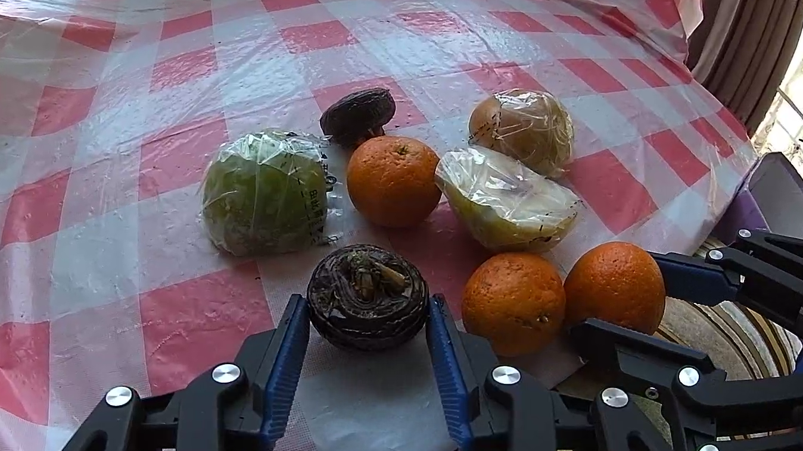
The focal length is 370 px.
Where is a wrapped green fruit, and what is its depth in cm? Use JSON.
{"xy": [266, 193], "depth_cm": 13.6}
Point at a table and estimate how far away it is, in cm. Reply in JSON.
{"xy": [129, 59], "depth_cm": 26.9}
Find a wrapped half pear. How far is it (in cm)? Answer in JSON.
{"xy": [507, 201], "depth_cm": 13.0}
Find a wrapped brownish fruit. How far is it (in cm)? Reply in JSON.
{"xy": [522, 130], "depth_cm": 17.4}
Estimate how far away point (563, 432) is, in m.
0.06
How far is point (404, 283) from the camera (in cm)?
11.8
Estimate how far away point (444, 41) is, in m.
0.29
